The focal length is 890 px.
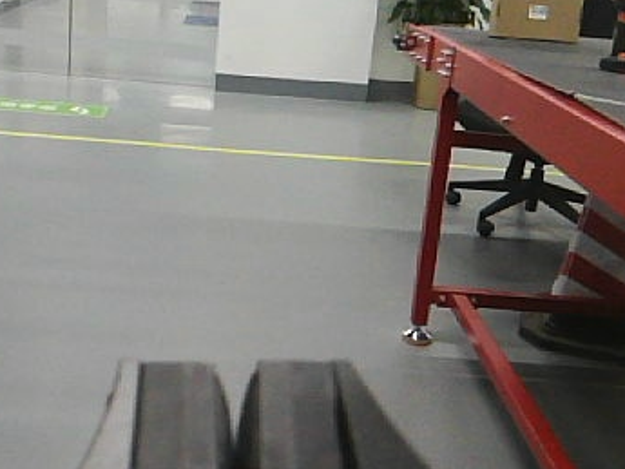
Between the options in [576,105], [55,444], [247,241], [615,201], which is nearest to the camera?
[615,201]

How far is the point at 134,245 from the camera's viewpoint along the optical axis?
9.346 feet

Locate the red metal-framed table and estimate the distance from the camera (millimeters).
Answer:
[580, 158], 1436 millimeters

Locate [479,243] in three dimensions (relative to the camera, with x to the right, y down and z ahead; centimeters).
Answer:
(58.3, 3.0, 322.3)

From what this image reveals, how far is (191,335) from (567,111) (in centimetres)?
116.2

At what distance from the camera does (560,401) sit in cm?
219.2

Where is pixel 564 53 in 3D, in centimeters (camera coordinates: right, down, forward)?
(63.0, -45.8, 229.7)

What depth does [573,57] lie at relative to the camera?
2230 mm

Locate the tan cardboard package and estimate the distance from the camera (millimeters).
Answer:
(538,11), 2463 millimeters

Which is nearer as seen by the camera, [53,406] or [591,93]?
[591,93]

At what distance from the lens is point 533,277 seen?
116.03 inches

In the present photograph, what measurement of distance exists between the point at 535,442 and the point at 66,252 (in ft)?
5.173

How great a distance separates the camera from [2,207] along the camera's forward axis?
3068 millimetres

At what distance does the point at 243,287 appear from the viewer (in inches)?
103.54

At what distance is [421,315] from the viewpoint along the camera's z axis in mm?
2403

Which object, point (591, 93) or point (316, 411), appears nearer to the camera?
point (316, 411)

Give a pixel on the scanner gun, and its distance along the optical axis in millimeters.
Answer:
(620, 28), 1958 millimeters

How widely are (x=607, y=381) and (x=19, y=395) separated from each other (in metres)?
1.408

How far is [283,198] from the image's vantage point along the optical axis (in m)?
3.495

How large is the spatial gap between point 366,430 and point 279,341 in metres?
2.230
